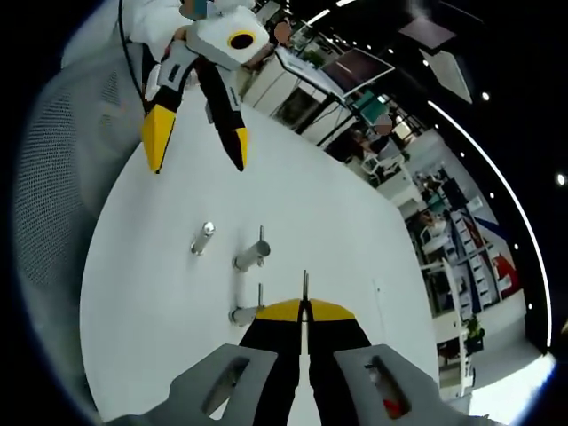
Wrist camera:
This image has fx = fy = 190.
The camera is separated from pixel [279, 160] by 43.2 centimeters.
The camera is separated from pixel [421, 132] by 426.4 centimeters.
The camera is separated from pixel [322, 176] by 53.4 centimeters.
